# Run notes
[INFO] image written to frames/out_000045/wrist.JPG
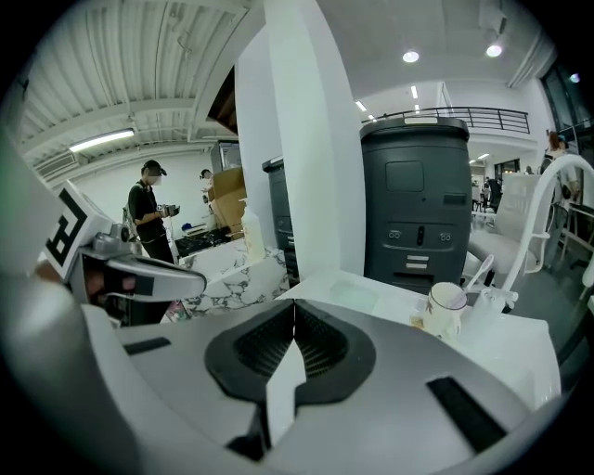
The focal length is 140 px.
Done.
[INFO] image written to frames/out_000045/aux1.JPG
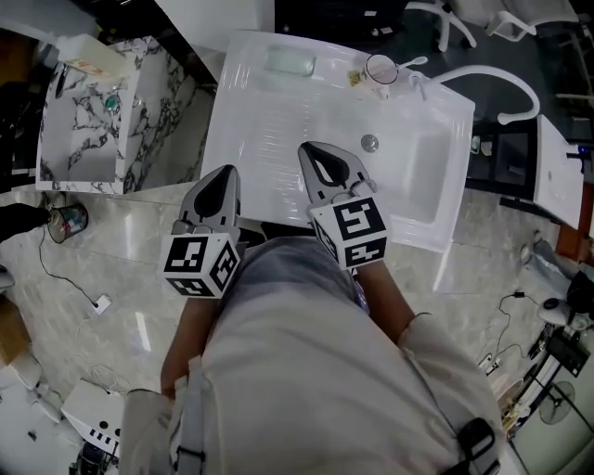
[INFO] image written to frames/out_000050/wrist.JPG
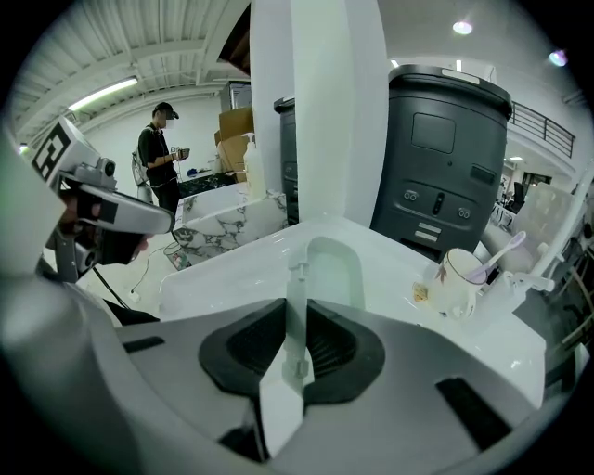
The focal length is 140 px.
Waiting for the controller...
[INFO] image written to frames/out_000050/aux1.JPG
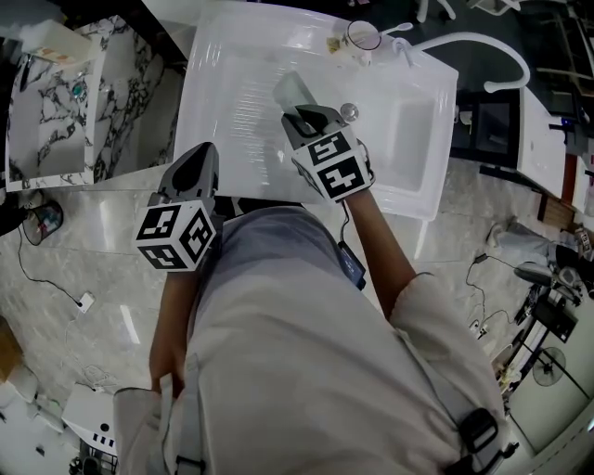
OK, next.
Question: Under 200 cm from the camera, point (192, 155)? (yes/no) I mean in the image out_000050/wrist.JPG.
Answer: no

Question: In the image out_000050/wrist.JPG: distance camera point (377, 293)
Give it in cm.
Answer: 22.0

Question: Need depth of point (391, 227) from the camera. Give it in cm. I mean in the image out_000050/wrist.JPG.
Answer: 55.6

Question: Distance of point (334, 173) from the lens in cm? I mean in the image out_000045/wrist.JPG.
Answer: 36.5

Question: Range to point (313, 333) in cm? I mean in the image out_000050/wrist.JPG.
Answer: 9.0

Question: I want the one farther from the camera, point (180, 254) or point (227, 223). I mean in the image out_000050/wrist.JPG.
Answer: point (180, 254)

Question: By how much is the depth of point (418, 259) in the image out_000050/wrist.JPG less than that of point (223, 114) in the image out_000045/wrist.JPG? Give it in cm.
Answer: 162.6

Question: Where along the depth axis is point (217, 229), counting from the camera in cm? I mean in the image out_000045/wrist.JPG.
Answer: 121.6

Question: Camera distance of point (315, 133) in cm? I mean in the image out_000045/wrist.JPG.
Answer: 35.9

